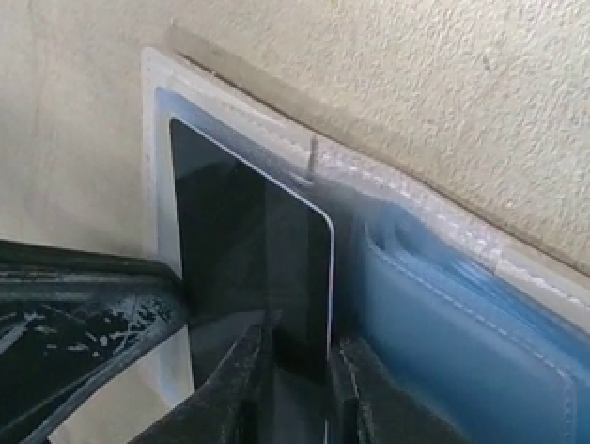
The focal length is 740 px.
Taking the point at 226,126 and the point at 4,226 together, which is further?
the point at 4,226

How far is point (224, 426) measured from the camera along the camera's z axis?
0.091 metres

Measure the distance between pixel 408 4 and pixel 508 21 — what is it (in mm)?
19

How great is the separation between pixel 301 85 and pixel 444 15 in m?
0.037

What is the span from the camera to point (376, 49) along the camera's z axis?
13.3 centimetres

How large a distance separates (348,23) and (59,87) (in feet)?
0.401

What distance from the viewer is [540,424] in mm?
119

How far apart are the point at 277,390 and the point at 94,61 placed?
0.349 ft

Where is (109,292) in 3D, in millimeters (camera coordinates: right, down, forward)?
(-42, 16, 166)

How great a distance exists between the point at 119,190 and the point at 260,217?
2.80 inches

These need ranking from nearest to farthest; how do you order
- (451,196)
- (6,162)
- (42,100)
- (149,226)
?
(451,196) < (149,226) < (42,100) < (6,162)

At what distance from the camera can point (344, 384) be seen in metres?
0.112

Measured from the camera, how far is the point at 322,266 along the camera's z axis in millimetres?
144

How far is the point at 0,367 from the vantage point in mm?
167

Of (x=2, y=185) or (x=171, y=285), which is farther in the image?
(x=2, y=185)

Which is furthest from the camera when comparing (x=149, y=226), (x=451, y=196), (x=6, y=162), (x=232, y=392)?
(x=6, y=162)

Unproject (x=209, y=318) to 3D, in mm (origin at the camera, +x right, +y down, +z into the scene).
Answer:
(-21, 24, 181)

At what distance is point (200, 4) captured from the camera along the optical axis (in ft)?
0.549

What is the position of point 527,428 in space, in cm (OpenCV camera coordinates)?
(3.9, 3.4, 12.1)

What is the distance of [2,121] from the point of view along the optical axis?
265mm

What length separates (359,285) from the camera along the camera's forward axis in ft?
0.468

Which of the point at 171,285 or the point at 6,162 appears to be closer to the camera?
the point at 171,285

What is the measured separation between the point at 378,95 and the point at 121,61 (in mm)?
90
